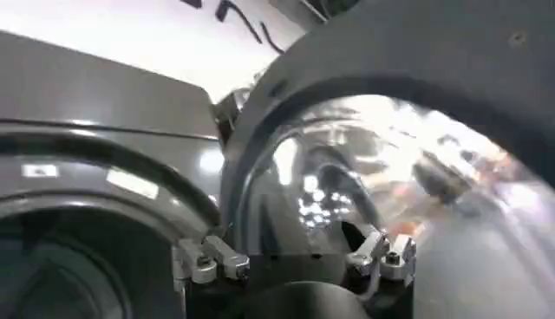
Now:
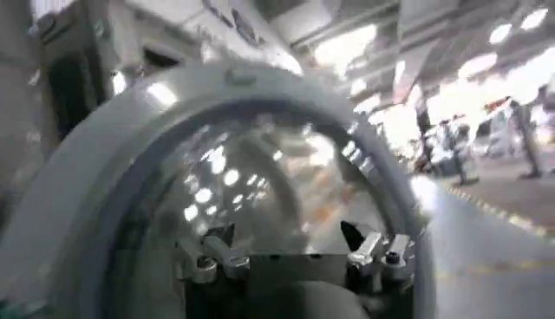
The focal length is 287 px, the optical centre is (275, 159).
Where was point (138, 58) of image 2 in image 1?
hidden
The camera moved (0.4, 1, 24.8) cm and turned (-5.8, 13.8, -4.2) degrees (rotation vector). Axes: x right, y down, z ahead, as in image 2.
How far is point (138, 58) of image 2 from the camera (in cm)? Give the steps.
Match in image 1: hidden, so can't triangulate
Depth ≈ 40.9 cm
